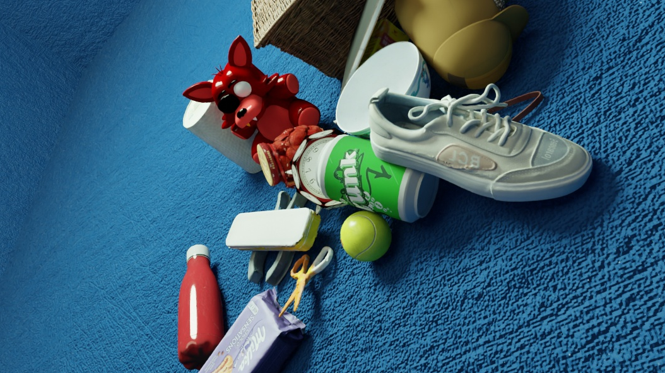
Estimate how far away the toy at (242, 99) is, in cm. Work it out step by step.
Edges: (231, 43), (318, 124)
True span parallel to the image plane ≈ 20.4 cm
Apparent span = √((318 - 231)² + (124 - 43)²) = 119 px
Focal length ≈ 580 px
Depth = focal length · true span / apparent span = 580 · 20.4 / 119 = 99.4 cm
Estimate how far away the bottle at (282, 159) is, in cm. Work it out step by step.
Edges: (322, 128), (269, 184)
True span parallel to the image plane ≈ 12.1 cm
Apparent span = √((322 - 269)² + (184 - 128)²) = 77 px
Depth = focal length · true span / apparent span = 580 · 12.1 / 77 = 91.1 cm
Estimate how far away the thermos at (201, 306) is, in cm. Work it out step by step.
Edges: (199, 244), (199, 368)
True span parallel to the image plane ≈ 21.2 cm
Apparent span = 368 - 244 = 124 px
Depth = focal length · true span / apparent span = 580 · 21.2 / 124 = 99.2 cm
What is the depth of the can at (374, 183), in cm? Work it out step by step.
Edges: (326, 161), (435, 198)
True span parallel to the image plane ≈ 14.5 cm
Apparent span = √((435 - 326)² + (198 - 161)²) = 115 px
Depth = focal length · true span / apparent span = 580 · 14.5 / 115 = 73.1 cm
